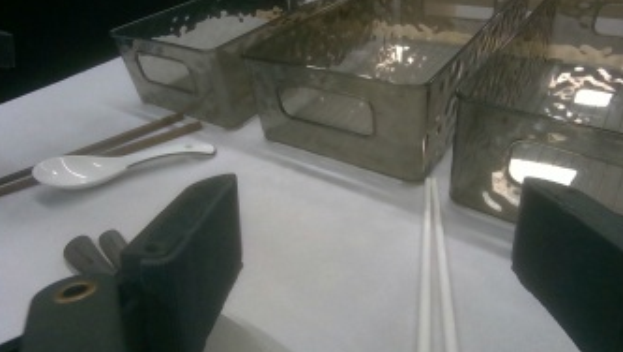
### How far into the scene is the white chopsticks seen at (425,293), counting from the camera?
Somewhere near 21.3 centimeters.

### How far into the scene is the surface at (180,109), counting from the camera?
Somewhere near 41.0 centimeters.

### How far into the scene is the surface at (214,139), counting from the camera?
Somewhere near 36.9 centimeters.

